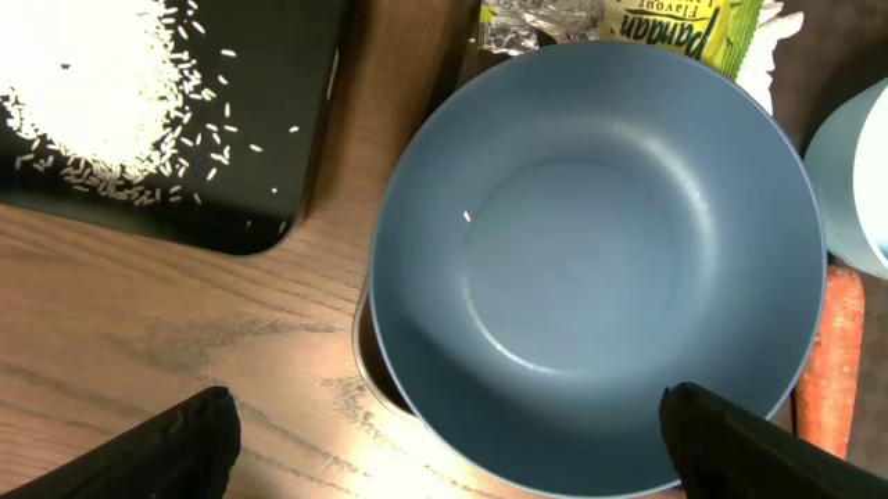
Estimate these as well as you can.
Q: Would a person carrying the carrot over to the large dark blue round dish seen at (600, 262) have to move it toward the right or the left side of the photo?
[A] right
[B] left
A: B
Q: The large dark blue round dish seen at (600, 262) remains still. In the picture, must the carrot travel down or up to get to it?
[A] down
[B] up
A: B
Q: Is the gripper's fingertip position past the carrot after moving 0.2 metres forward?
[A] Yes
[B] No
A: A
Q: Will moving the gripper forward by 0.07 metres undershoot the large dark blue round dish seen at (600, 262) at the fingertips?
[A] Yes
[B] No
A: A
